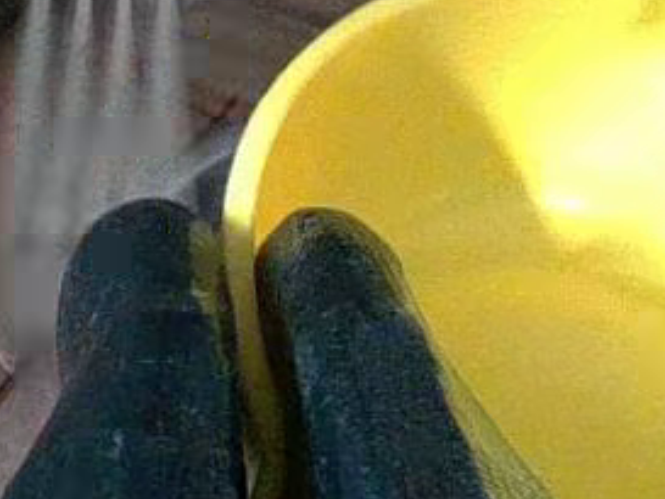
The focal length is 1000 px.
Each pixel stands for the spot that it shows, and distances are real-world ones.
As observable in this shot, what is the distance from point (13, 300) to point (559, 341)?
97 mm

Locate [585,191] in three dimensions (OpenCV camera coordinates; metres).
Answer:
(0.042, -0.010, 0.171)

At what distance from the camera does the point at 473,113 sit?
158 mm

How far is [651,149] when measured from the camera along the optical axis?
170mm

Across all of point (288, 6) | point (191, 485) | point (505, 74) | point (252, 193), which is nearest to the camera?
point (191, 485)

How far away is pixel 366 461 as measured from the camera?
0.07m

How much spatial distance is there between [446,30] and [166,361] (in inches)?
3.57

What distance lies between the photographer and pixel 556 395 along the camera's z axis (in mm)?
158

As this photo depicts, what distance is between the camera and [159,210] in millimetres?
92

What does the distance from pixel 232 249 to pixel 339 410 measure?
34 millimetres

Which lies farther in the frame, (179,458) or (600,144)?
(600,144)

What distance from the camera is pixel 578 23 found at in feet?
0.51

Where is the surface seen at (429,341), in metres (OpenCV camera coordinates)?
(0.007, 0.007, 0.078)

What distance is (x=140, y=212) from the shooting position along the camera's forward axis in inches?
3.61

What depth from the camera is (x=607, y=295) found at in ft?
0.56

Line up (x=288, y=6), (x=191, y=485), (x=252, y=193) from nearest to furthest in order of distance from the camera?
1. (x=191, y=485)
2. (x=252, y=193)
3. (x=288, y=6)

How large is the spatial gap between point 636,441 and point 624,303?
0.02 meters

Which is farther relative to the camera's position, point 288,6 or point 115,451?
point 288,6

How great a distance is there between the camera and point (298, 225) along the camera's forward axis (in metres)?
0.10

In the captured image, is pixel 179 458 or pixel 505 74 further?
pixel 505 74

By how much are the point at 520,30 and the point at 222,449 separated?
0.11 metres

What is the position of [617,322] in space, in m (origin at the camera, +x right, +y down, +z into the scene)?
(0.045, 0.012, 0.167)

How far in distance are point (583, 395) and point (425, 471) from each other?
0.332 feet
